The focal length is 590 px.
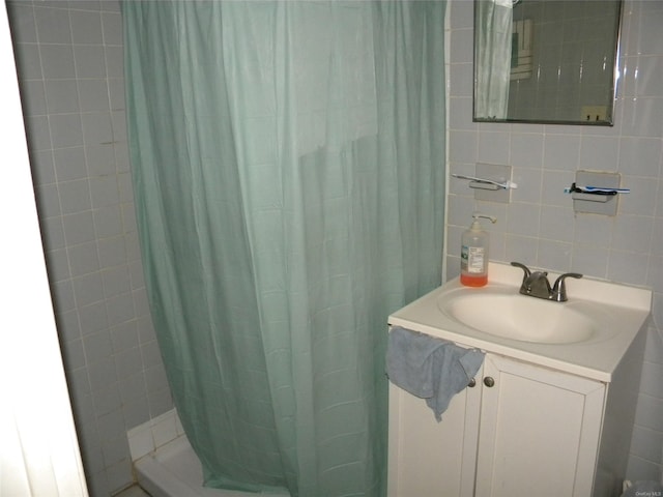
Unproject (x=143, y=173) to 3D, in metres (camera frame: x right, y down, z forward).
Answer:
(-0.66, -0.26, 2.06)

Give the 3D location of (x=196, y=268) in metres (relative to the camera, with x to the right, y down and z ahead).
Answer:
(-0.47, 0.07, 2.05)

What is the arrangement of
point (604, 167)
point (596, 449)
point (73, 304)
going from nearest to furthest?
point (596, 449), point (604, 167), point (73, 304)

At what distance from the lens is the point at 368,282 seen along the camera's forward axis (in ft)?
6.39

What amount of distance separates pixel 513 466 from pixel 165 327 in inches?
51.6

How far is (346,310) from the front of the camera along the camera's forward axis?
74.6 inches

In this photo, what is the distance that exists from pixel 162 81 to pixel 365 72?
25.8 inches

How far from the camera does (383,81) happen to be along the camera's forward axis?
1.86 m

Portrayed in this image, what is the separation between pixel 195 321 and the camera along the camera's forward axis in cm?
213

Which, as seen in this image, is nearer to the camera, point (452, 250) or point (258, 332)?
point (258, 332)

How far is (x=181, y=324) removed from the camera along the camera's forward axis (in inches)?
85.4

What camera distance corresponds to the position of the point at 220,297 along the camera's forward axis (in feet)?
6.57

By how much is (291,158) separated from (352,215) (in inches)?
12.0

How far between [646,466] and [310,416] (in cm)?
117

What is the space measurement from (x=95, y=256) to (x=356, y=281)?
105 centimetres

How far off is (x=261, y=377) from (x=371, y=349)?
0.39m

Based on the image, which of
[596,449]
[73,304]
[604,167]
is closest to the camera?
[596,449]

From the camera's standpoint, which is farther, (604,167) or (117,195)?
(117,195)

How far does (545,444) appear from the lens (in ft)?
5.49

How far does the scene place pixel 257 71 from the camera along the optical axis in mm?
1599

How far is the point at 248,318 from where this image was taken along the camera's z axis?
6.44 ft

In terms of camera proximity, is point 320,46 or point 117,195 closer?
point 320,46

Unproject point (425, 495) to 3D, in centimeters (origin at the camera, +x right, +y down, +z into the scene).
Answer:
(32, 84, 201)
